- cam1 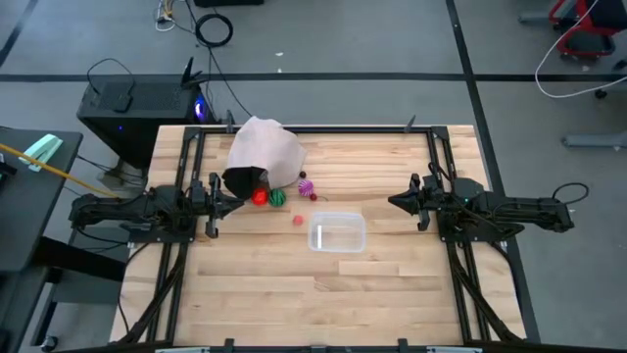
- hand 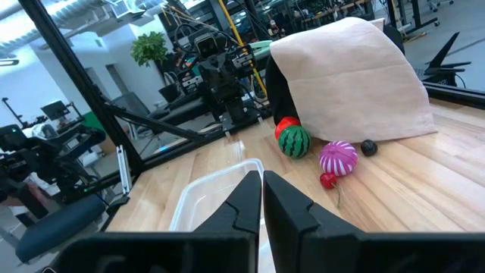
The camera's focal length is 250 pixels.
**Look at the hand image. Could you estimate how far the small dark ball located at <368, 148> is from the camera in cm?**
about 38.9 cm

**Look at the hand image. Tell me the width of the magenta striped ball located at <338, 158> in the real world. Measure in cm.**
about 5.3 cm

